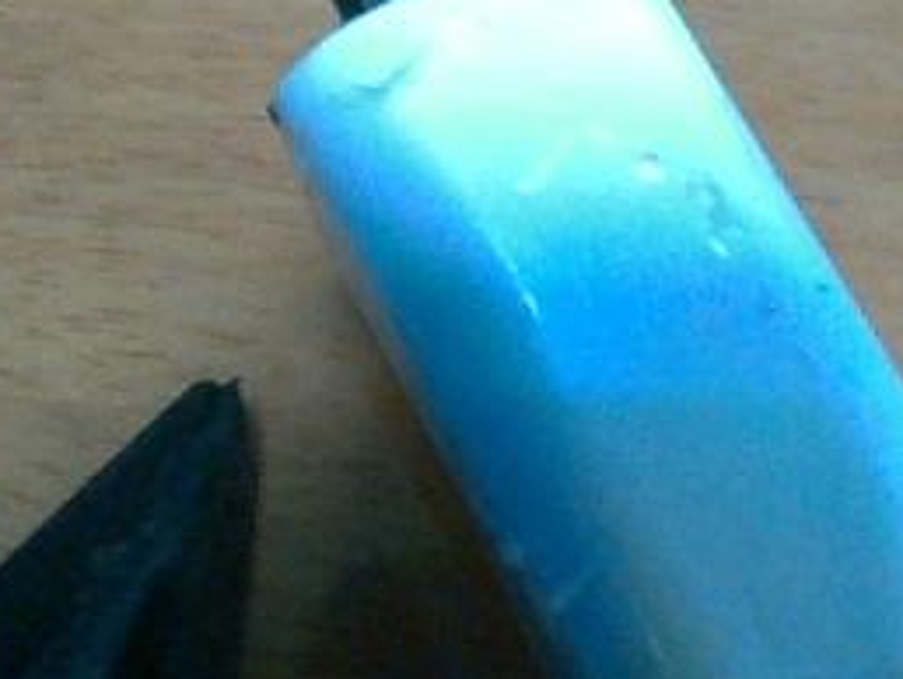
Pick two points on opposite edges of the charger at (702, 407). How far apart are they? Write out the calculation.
True size: about 2.7 cm
Opposite edges: (489, 538), (859, 312)
Size in pixels = sqrt((859 - 489)^2 + (538 - 312)^2) = 434 px
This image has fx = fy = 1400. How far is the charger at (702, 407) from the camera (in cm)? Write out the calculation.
Depth = focal length * true size / size in pixels = 1400 * 2.7 / 434 = 8.7 cm
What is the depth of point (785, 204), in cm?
9.0
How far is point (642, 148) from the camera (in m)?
0.09
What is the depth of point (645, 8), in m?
0.10
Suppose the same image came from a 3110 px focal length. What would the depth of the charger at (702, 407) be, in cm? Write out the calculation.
Depth = focal length * true size / size in pixels = 3110 * 2.7 / 434 = 19.3 cm
